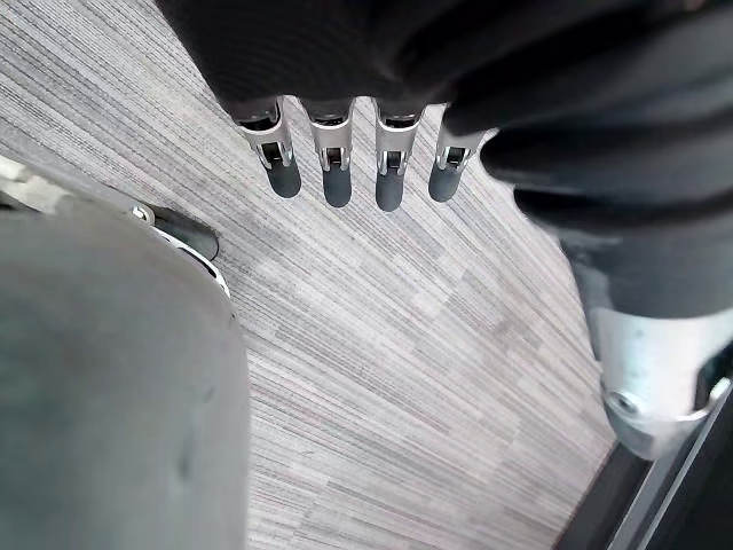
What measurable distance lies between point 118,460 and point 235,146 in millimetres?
529

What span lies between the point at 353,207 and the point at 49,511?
1.944 feet

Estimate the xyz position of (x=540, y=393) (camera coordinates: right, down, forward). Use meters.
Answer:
(0.456, 0.304, 0.978)

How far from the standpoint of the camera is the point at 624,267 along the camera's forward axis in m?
0.073

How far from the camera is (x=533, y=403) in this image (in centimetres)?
97.2

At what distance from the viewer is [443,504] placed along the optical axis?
34.45 inches

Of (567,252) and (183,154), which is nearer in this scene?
(567,252)

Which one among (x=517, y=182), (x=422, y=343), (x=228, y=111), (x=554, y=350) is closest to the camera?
(x=517, y=182)

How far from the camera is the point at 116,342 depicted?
120 mm

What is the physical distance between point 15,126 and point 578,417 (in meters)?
1.407

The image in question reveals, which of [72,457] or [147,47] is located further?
[147,47]

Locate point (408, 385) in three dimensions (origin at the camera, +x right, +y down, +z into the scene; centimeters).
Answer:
(6.8, 22.0, 76.1)

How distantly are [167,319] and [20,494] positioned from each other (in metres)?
0.082

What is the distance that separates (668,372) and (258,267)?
56.6cm

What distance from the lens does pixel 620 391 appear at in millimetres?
105

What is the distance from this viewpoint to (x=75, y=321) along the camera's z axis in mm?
114

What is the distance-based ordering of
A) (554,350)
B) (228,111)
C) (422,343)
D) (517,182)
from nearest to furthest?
(517,182)
(228,111)
(422,343)
(554,350)

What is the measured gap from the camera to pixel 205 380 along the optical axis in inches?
6.00

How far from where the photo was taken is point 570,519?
3.857ft

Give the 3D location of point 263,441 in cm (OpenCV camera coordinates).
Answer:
(-20.8, 28.6, 63.6)

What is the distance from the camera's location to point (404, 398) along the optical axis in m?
0.764

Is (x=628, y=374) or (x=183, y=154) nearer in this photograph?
(x=628, y=374)

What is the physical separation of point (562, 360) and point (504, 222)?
1.544 feet
